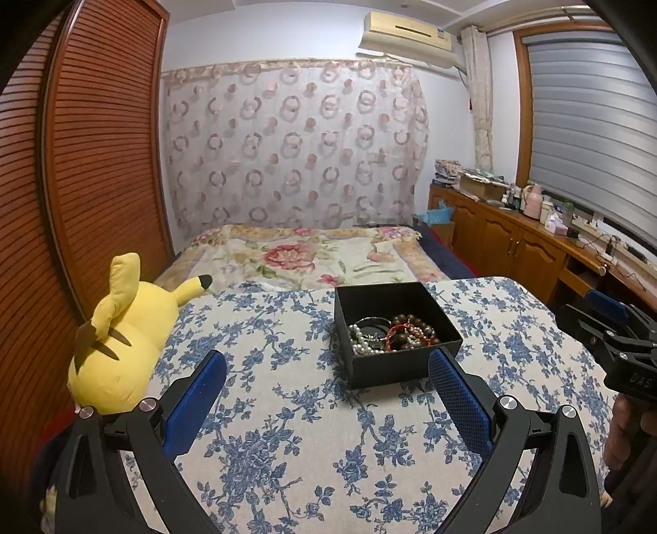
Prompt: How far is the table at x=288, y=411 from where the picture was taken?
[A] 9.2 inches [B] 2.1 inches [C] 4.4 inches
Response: [A]

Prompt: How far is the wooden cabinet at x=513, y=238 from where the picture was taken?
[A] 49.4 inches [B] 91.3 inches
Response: [A]

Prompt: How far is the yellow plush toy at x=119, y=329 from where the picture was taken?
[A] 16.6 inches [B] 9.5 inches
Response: [A]

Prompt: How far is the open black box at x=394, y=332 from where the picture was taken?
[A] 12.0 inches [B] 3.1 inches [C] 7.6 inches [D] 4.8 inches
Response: [A]

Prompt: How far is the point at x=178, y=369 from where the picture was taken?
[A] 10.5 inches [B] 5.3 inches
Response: [A]

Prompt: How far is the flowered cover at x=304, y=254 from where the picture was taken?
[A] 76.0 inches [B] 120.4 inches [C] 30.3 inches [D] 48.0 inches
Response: [D]

